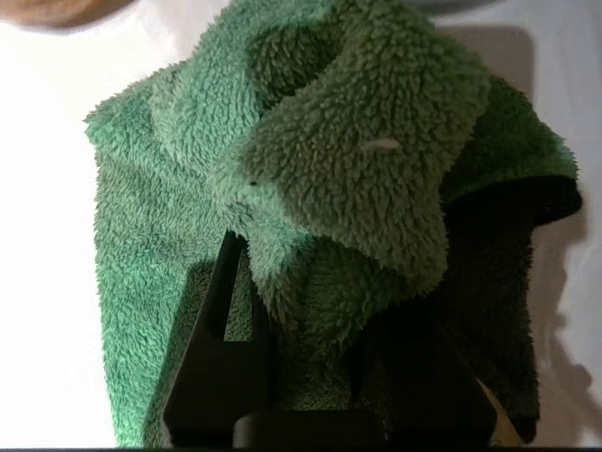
Q1. Compute the norm of the vector from the spot at pixel (163,57) to the spot at pixel (167,285).
A) 4.9 inches B) 3.0 inches
A1. B

Q2. Can you tell how far the spot at pixel (163,57) is from the camera?
A) 5.3 inches B) 3.3 inches
A2. A

Q3. please estimate depth for the spot at pixel (21,305)
A) 5.6 inches B) 8.2 inches C) 3.9 inches D) 2.7 inches
A3. A

